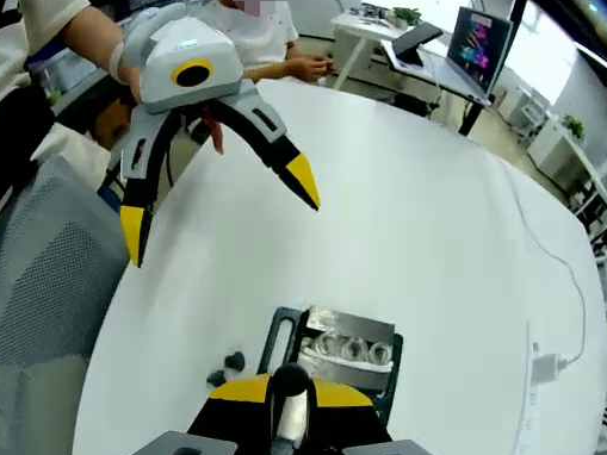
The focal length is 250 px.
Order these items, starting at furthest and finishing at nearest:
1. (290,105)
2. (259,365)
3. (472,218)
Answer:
(290,105)
(472,218)
(259,365)

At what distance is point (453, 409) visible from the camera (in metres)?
0.192

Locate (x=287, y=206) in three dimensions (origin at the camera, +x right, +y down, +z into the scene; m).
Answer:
(-0.019, -0.026, 0.312)

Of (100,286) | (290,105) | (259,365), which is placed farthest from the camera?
(290,105)

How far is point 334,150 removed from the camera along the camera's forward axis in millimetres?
390

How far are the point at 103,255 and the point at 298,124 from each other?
36.7cm

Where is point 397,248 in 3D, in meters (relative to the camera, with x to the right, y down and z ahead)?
(0.117, 0.024, 0.299)

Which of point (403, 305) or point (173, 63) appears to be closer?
point (173, 63)

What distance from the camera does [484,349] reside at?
0.234m

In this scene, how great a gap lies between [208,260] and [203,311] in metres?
0.058

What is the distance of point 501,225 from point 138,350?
0.574m

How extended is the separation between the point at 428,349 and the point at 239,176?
1.051ft

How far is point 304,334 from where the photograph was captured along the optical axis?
0.197 m

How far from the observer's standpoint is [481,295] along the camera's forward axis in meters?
0.277

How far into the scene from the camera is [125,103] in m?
1.204

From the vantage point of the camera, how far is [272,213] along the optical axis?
304mm

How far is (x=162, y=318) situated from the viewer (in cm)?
21.5

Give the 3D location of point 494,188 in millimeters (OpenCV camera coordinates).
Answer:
(405, -94, 422)

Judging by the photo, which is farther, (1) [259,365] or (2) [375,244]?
(2) [375,244]

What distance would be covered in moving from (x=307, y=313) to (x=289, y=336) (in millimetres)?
36

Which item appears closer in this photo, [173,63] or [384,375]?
[173,63]

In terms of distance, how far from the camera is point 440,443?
16.8cm

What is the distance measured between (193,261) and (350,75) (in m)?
2.988
